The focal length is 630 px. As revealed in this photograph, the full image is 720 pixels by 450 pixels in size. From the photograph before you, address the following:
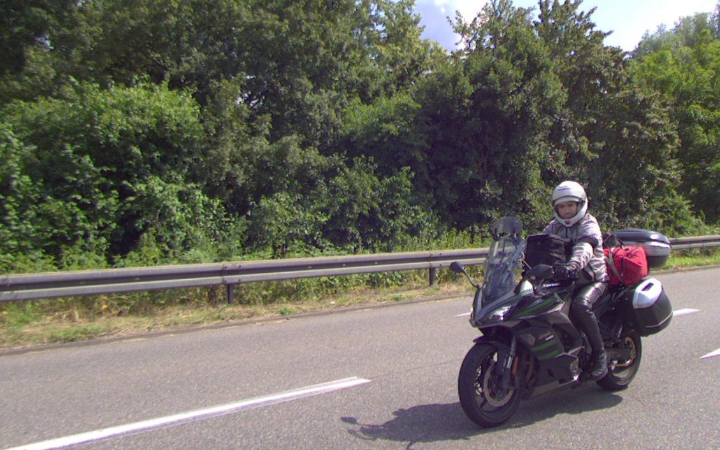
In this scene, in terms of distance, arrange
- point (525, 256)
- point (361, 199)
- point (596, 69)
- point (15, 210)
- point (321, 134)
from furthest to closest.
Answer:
point (596, 69) → point (321, 134) → point (361, 199) → point (15, 210) → point (525, 256)

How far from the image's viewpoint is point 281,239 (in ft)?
45.4

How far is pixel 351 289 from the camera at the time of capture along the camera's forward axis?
454 inches

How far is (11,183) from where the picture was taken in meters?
11.2

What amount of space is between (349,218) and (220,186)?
9.77 ft

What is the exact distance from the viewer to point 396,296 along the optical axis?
423 inches

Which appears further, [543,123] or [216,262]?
[543,123]

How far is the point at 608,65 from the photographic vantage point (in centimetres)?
2114

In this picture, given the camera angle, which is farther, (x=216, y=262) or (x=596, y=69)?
(x=596, y=69)

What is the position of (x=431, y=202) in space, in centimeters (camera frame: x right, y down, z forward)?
(180, -55, 1595)

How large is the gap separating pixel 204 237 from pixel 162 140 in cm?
292

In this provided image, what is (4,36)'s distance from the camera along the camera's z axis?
19.1 metres

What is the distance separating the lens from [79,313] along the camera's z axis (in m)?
8.90

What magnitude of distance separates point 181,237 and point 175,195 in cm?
102

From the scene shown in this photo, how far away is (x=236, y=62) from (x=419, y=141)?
516cm

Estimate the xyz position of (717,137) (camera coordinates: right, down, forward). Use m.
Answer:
(15.75, -3.67, 26.81)

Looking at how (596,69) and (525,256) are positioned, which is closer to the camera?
(525,256)

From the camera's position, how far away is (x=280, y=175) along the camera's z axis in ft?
47.2

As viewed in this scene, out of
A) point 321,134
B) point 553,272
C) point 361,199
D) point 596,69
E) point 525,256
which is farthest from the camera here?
point 596,69

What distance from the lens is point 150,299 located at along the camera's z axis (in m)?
9.69

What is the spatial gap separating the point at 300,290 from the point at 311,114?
24.3 feet

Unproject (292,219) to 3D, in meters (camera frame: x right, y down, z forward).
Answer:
(-1.54, -0.12, 14.55)

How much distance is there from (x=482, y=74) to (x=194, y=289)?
34.8ft
